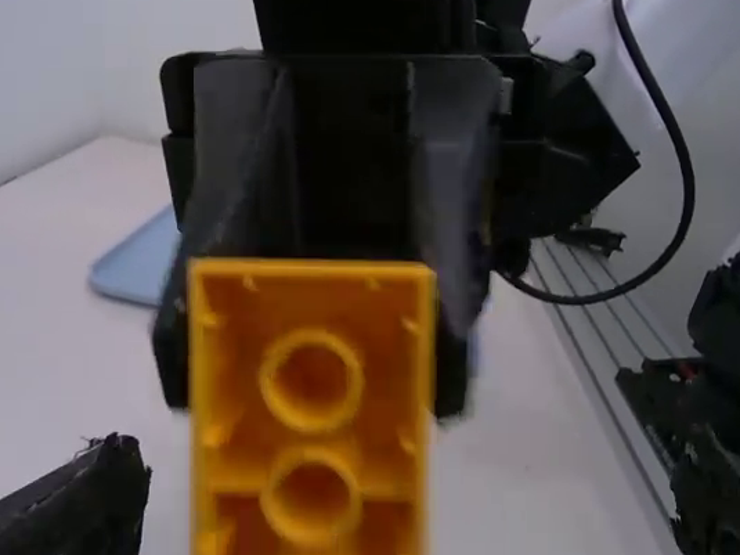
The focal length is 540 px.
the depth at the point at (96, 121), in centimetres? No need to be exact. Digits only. 83
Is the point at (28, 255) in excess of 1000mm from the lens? nope
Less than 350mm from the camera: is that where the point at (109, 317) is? nope
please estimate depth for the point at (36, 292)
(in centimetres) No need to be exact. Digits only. 49
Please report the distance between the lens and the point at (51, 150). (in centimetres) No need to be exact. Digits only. 75
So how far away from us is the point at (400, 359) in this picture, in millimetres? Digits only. 65
